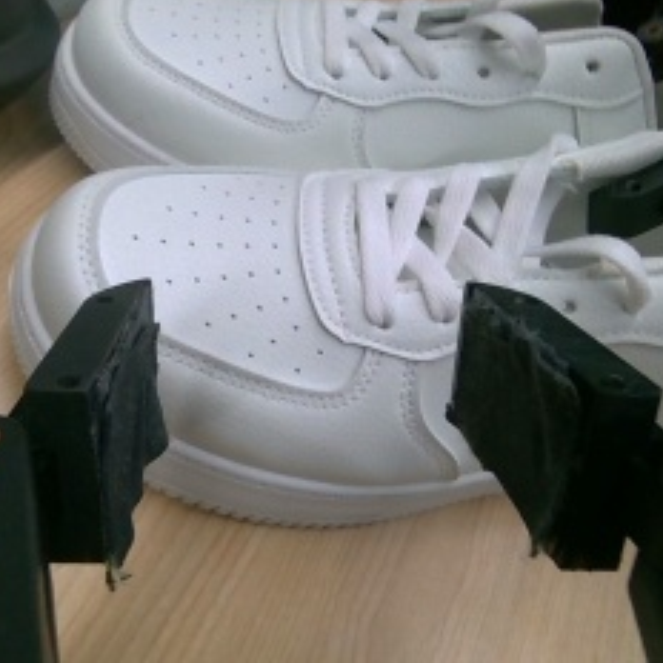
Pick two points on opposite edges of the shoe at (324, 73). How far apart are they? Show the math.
True span ≈ 19.7 cm
Endpoints: (52, 76), (647, 71)
Span in the image = √((647 − 52)² + (76 − 71)²) = 595 px
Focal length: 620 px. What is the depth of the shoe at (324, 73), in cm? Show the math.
Depth = focal length × true span ÷ span in the image = 620 × 19.7 ÷ 595 = 20.5 cm
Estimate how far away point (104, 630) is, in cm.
16.2
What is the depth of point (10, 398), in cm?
18.6
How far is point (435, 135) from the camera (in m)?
0.207
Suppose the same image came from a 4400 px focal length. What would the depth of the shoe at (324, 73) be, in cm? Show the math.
Depth = focal length × true span ÷ span in the image = 4400 × 19.7 ÷ 595 = 145.7 cm
